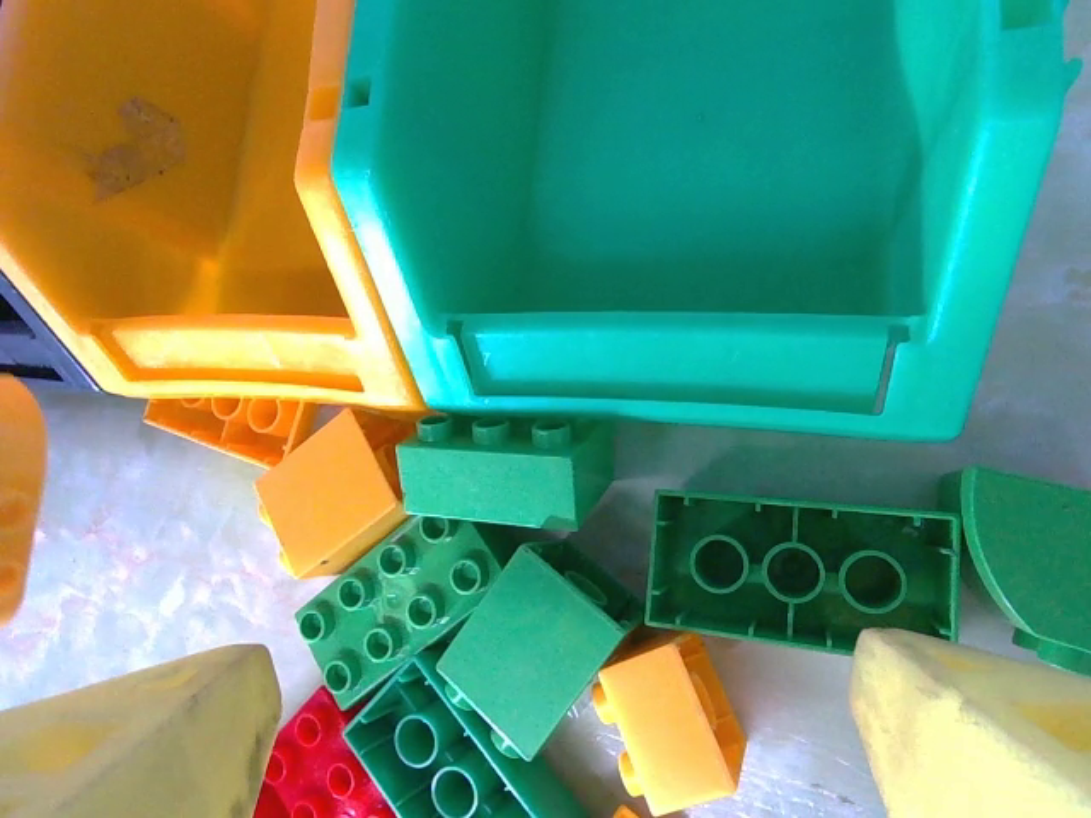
In this photo, which edge of the green lego at (805,575) faces toward the green brick at (490,469): left or right? -> Left
Would denying that the green brick at (490,469) is to the right of the green lego at (805,575) be a mistake? -> No
